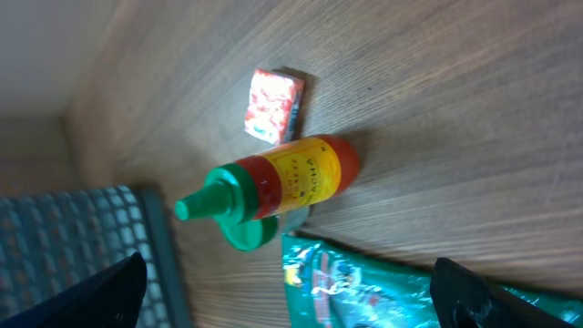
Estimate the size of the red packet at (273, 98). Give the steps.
Physical span ≈ 7.2 cm
Edge pixels: (265, 139), (279, 73)
Span in pixels = √((279 - 265)² + (139 - 73)²) = 67 px
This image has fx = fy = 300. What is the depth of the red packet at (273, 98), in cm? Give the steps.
Depth = focal length · physical span / span in pixels = 300 · 7.2 / 67 = 32.2 cm
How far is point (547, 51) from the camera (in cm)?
19.6
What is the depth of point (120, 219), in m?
0.49
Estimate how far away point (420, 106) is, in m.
0.25
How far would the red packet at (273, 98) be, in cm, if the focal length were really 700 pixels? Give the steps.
Depth = focal length · physical span / span in pixels = 700 · 7.2 / 67 = 75.2 cm
